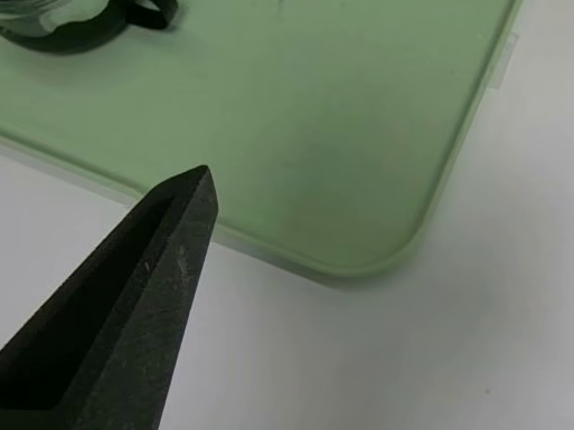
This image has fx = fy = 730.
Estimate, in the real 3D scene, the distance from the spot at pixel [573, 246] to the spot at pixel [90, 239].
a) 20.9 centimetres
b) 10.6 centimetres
a

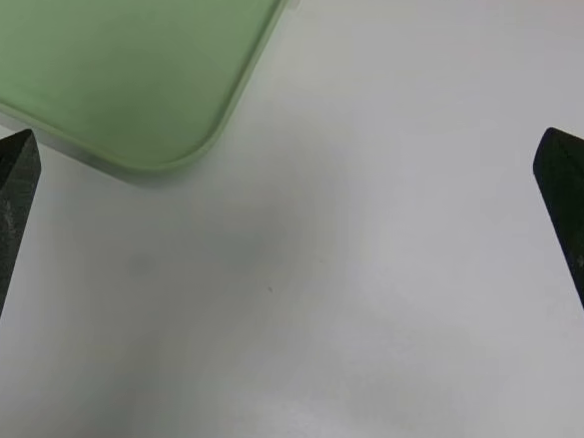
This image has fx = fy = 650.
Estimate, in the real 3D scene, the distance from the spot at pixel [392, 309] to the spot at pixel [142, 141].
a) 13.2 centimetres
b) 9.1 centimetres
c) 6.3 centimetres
a

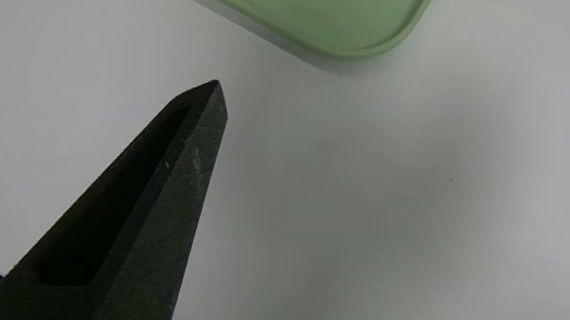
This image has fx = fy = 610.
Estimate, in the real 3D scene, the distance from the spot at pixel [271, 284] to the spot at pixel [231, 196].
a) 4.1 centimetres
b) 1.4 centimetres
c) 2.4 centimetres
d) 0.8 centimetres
a

